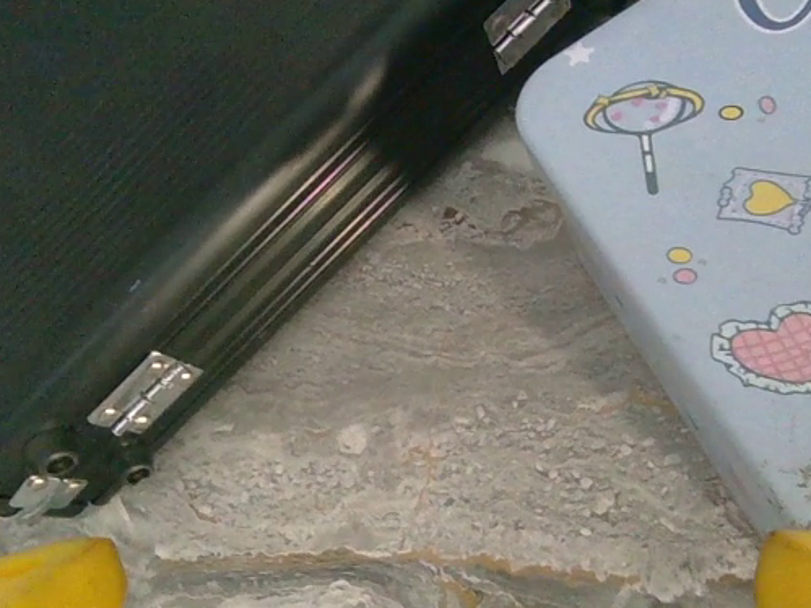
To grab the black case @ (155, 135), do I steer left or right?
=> Left
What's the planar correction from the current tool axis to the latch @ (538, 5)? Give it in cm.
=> 3.1 cm to the right and 7.8 cm up
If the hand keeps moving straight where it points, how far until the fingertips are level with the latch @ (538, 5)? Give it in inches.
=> 5.8 in
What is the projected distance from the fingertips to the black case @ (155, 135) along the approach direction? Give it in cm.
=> 13.5 cm
